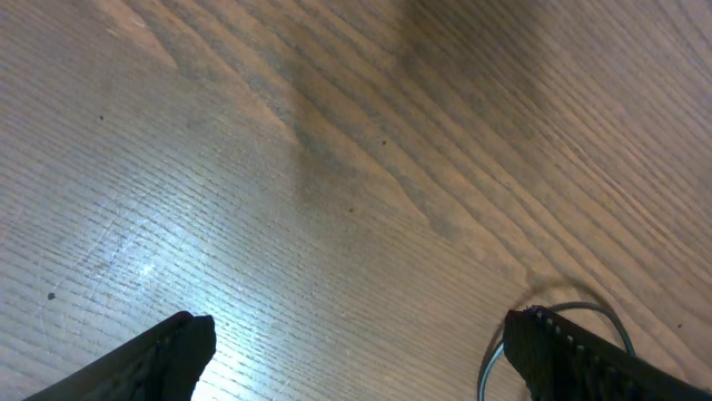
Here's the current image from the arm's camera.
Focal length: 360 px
Depth of the surface at (x=82, y=59) from the viewer in metres? Answer: Around 0.171 metres.
Depth of the surface at (x=131, y=294) from the viewer in metres? Answer: Around 0.194 metres.
Depth of the surface at (x=679, y=375) from the viewer in metres? Answer: Around 0.286 metres.
Depth of the surface at (x=324, y=369) from the viewer in metres? Answer: Around 0.224 metres.
Depth of the surface at (x=185, y=130) from the viewer in metres? Answer: Around 0.185 metres.
Depth of the surface at (x=609, y=172) from the viewer in metres? Answer: Around 0.240 metres.
How far is the surface at (x=139, y=86) from me, looking through this camera in metres? Answer: Around 0.178 metres.
Based on this photo, what's the distance between the surface at (x=139, y=86) and the surface at (x=82, y=59) in metres? Answer: Around 0.027 metres.
